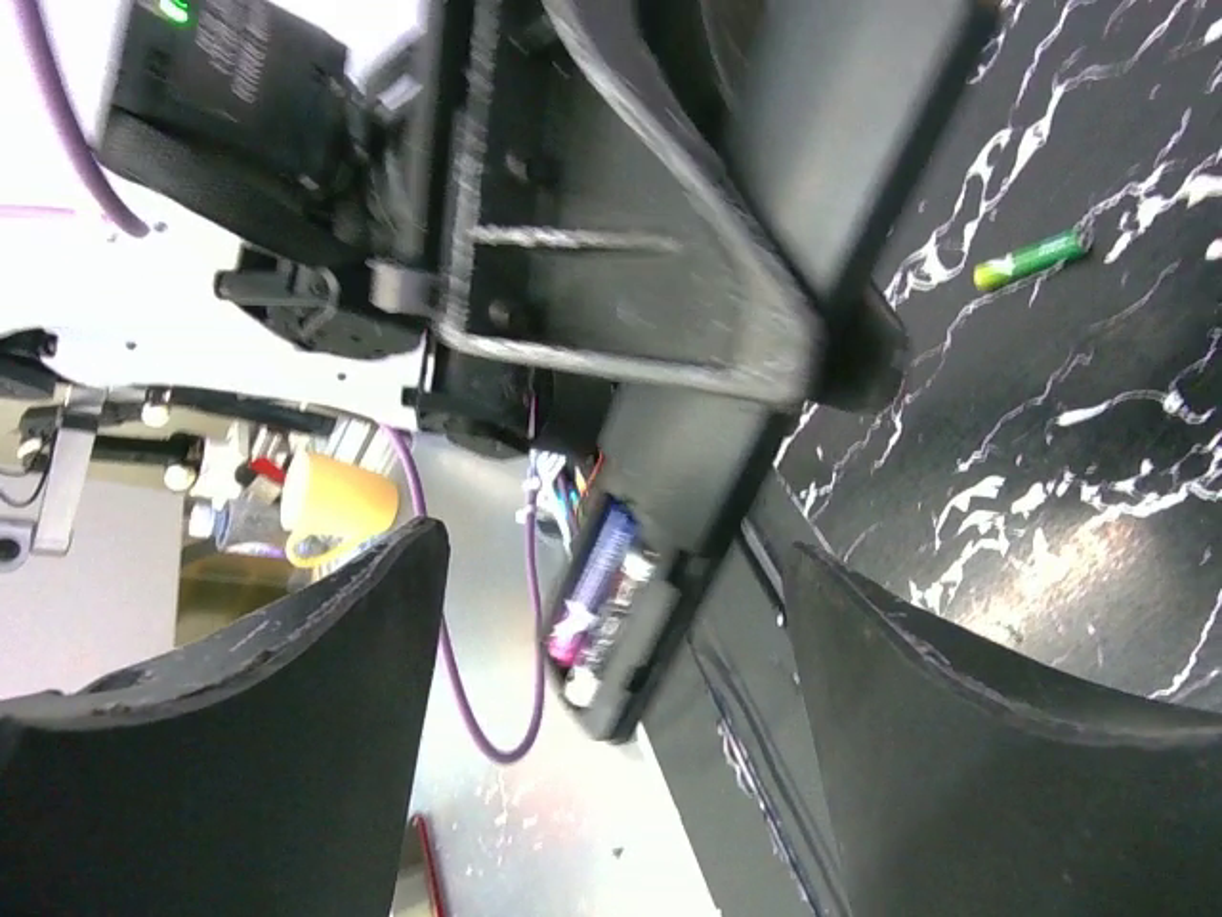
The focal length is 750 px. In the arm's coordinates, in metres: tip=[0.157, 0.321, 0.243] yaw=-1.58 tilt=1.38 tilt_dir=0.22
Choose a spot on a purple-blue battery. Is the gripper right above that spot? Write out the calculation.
Purple-blue battery: at (579, 616)
Where the gripper would land: (617, 565)
Offset right in the image ~ -0.016 m
Offset up in the image ~ -0.007 m
Image right, in the arm's axes = (cos(yaw), sin(yaw)) = (cos(-1.58), sin(-1.58)) = (-0.009, -1.000)
Image up, in the arm's axes = (-sin(yaw), cos(yaw)) = (1.000, -0.009)
Move = offset right * image right + offset up * image up = -0.016 * (-0.009, -1.000) + (-0.007) * (1.000, -0.009) = (-0.007, 0.016) m
Goal = tip + move = (0.157, 0.321) + (-0.007, 0.016) = (0.150, 0.337) m
Distance to move = sqrt((-0.007)**2 + 0.016**2) = 0.017 m
Lined up (within 0.02 m)? 0.017 < 0.02, so yes
